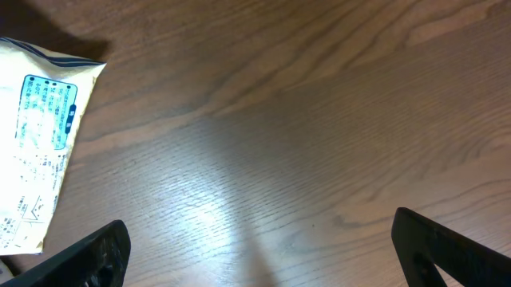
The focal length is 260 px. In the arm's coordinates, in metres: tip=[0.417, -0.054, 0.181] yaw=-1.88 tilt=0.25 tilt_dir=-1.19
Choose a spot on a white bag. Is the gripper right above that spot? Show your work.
White bag: pixel (35, 151)
Spot straight below the gripper: (220, 128)
Error right in the picture ≈ -0.155 m
Error up in the picture ≈ -0.005 m
Picture right, in the arm's axes = (cos(yaw), sin(yaw)) = (cos(-1.88), sin(-1.88)) = (-0.304, -0.953)
Picture up, in the arm's axes = (-sin(yaw), cos(yaw)) = (0.953, -0.304)
Move = error right · picture right + error up · picture up = -0.155 · (-0.304, -0.953) + (-0.005) · (0.953, -0.304) = (0.042, 0.149) m
Target = tip + move = (0.417, -0.054) + (0.042, 0.149) = (0.459, 0.095) m
Distance to move = √(0.042² + 0.149²) = 0.155 m
Lined up (within 0.02 m)? 0.155 ≥ 0.02, so no
